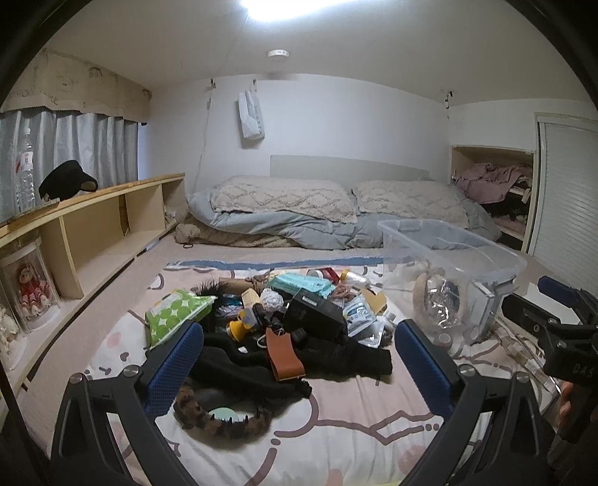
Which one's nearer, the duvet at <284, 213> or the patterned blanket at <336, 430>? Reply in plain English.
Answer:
Between the duvet at <284, 213> and the patterned blanket at <336, 430>, the one closer to the camera is the patterned blanket.
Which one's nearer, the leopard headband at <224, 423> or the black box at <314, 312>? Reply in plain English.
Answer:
Between the leopard headband at <224, 423> and the black box at <314, 312>, the one closer to the camera is the leopard headband.
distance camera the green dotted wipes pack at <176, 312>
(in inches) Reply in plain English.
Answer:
In this image, the depth of the green dotted wipes pack at <176, 312> is roughly 13.5 inches.
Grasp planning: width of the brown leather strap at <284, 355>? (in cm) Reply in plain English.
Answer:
The brown leather strap at <284, 355> is roughly 4.2 centimetres across.
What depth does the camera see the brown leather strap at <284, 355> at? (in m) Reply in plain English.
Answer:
In camera coordinates, the brown leather strap at <284, 355> has a depth of 0.337 metres.
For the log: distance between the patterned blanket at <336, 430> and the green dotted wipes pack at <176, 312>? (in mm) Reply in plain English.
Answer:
Straight-line distance, the patterned blanket at <336, 430> to the green dotted wipes pack at <176, 312>: 316 millimetres.
